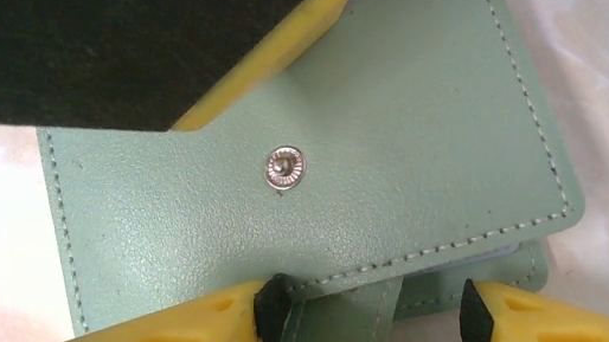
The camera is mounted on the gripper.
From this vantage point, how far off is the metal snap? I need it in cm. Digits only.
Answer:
9.5
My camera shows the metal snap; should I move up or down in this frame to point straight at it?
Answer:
up
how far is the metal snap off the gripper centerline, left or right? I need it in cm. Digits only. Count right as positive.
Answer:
-1.7
